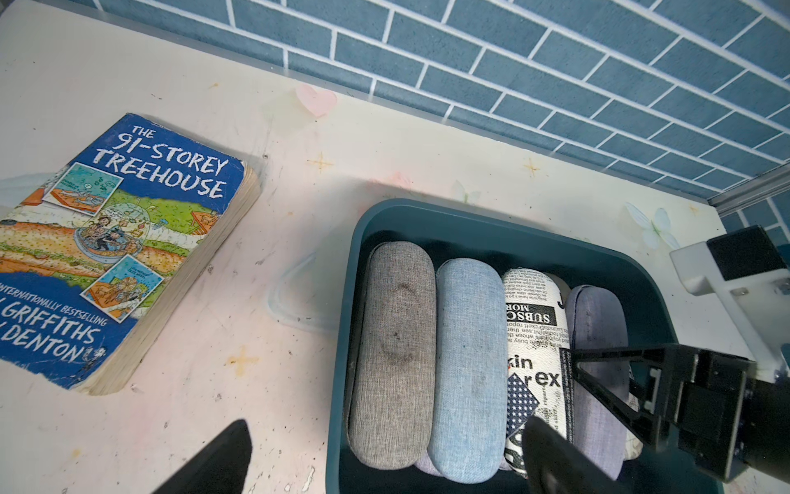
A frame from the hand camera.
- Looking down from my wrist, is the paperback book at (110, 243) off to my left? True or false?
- true
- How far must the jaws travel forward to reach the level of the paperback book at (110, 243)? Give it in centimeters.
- I'd say 13.7 centimeters.
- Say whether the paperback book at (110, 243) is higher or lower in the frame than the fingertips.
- In the frame, the paperback book at (110, 243) appears higher than the fingertips.
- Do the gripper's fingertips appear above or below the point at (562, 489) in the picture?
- In the picture, the gripper's fingertips are above the point at (562, 489).
